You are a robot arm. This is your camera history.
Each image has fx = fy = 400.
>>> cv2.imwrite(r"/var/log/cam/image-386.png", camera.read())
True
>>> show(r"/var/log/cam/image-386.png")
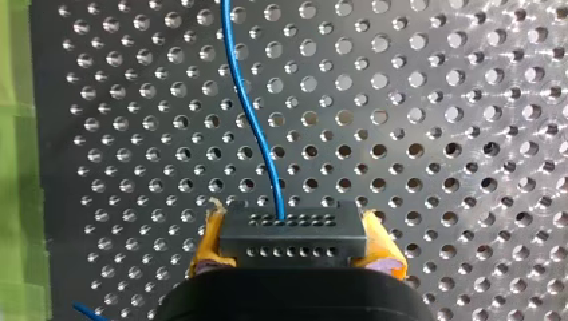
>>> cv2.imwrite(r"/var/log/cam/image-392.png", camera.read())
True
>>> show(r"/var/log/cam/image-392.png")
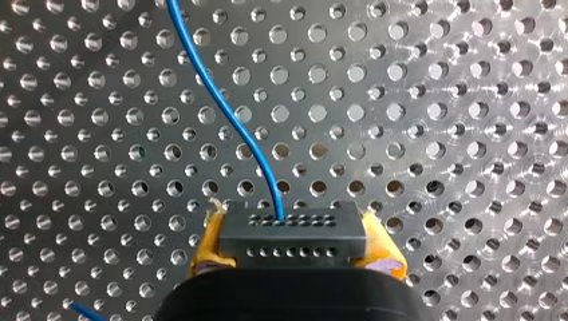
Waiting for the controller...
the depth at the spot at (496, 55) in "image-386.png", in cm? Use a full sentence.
The spot at (496, 55) in "image-386.png" appears at a camera distance of 21.7 cm.
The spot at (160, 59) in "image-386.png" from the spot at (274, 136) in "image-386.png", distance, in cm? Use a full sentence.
The actual distance between the spot at (160, 59) in "image-386.png" and the spot at (274, 136) in "image-386.png" is close to 8.4 cm.
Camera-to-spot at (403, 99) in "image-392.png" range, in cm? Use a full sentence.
The range from the camera to the spot at (403, 99) in "image-392.png" is 20.7 cm.
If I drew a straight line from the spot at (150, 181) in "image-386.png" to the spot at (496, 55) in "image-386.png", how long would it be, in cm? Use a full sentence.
Measured in 3D, the distance from the spot at (150, 181) in "image-386.png" to the spot at (496, 55) in "image-386.png" is 21.6 cm.
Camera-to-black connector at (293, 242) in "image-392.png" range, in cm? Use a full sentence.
In camera coordinates, the black connector at (293, 242) in "image-392.png" has a depth of 11.2 cm.
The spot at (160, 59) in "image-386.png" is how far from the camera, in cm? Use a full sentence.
Along the camera's viewing axis, the spot at (160, 59) in "image-386.png" is 24.6 cm out.
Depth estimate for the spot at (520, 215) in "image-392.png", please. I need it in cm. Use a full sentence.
In camera coordinates, the spot at (520, 215) in "image-392.png" has a depth of 21.0 cm.
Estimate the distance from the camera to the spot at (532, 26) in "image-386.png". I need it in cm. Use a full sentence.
The z-distance from the camera to the spot at (532, 26) in "image-386.png" is 21.2 cm.
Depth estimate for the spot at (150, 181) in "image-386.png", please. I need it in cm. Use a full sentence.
The depth of the spot at (150, 181) in "image-386.png" is 26.1 cm.
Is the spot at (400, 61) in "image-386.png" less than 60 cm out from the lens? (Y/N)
Y
